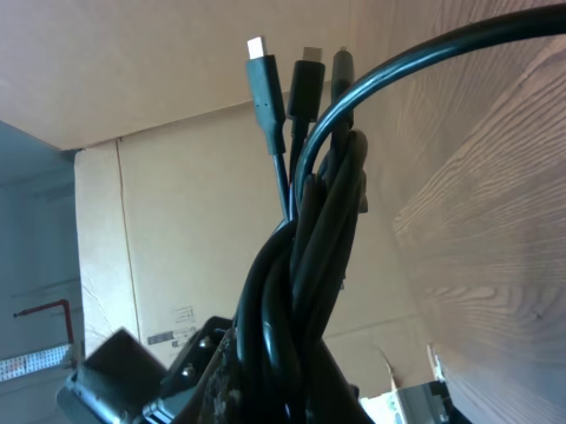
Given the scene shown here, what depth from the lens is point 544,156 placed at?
28.9cm

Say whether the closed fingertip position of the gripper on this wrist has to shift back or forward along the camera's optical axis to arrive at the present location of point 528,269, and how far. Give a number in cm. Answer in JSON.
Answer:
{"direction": "forward", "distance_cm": 26.4}

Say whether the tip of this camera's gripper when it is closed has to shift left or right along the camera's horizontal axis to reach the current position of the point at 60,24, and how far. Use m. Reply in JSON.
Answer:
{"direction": "left", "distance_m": 0.350}

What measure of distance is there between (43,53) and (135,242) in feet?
1.572

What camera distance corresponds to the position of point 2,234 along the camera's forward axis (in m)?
2.913

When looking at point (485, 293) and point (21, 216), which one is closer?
point (485, 293)

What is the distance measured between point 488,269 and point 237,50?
58.9 cm

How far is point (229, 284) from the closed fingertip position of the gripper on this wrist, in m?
0.864

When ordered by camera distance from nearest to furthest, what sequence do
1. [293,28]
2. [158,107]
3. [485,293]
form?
[485,293]
[293,28]
[158,107]

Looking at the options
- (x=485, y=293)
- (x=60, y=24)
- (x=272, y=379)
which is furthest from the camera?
(x=60, y=24)

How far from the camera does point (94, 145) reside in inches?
40.04

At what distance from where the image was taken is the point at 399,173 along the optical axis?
0.715 meters

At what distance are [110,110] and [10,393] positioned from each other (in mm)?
2811

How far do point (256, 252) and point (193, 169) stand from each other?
280mm

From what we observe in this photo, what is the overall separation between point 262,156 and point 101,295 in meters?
0.532

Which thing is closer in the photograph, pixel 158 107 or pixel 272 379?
pixel 272 379

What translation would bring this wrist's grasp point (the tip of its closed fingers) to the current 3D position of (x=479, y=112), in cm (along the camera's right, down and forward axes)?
(18.8, -13.0, 26.9)

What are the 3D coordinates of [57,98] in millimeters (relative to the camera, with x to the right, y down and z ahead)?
(-457, -230, 775)

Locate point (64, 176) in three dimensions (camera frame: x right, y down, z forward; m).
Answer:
(-1.795, -0.295, 3.146)

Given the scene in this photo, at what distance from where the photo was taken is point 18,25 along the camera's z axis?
22.99 inches

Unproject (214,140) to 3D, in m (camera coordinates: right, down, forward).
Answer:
(-0.184, -0.191, 1.027)

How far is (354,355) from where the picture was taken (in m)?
0.890

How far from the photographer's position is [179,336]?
3.016 feet

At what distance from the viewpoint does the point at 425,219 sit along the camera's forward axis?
63.8cm

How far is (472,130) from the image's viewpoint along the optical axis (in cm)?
38.7

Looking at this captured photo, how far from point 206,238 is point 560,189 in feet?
2.622

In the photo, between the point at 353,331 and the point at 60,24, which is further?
the point at 353,331
